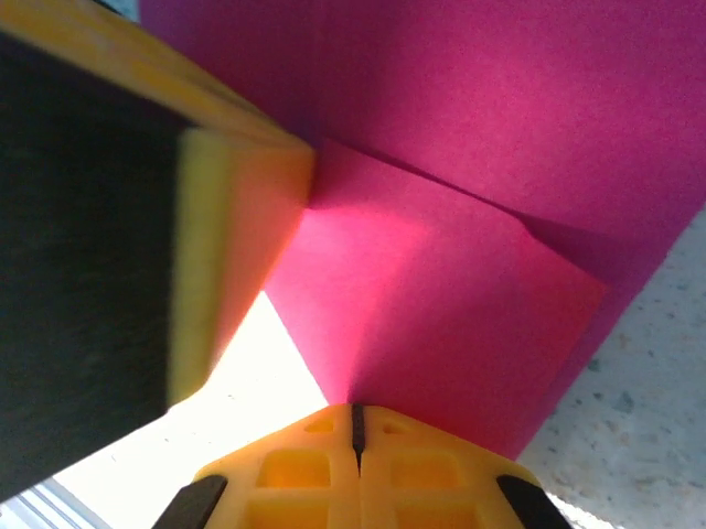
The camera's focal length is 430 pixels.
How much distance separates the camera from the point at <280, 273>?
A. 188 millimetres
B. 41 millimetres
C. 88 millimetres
C

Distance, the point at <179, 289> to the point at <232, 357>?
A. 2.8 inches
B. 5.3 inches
A

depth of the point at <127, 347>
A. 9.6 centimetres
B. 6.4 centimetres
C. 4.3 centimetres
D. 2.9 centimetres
C

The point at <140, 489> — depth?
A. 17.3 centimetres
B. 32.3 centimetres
A

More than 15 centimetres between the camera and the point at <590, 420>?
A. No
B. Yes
A

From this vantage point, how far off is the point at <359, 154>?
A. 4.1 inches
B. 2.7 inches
B

